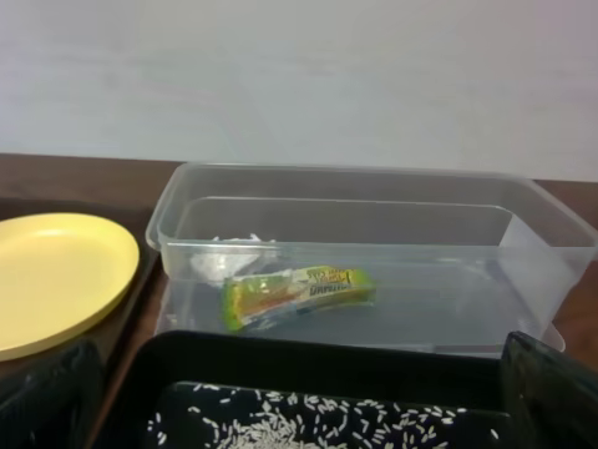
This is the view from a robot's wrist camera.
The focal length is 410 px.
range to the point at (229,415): 10in
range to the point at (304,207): 15in
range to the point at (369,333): 13in
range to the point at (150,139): 23in
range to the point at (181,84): 22in
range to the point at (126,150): 23in
